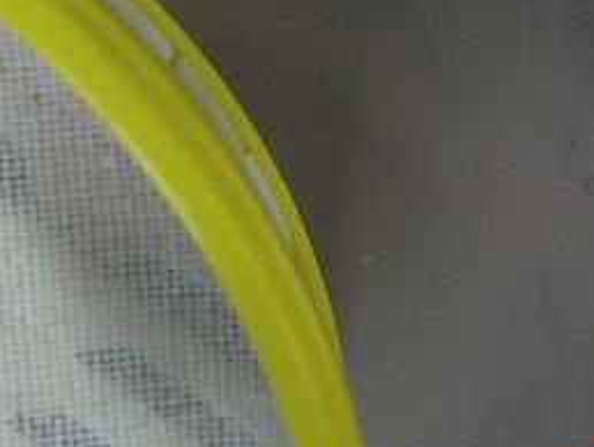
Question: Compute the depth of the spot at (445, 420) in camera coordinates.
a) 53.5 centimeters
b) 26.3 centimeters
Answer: b

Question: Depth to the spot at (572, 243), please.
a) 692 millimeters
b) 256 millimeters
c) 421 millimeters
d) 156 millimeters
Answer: b

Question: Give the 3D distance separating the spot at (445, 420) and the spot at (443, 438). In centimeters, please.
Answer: 0.5 centimeters

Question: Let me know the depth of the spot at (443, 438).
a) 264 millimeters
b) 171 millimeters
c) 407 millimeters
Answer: a

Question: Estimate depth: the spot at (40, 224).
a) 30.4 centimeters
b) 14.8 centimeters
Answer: b

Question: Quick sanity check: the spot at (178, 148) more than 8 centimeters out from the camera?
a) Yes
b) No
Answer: a

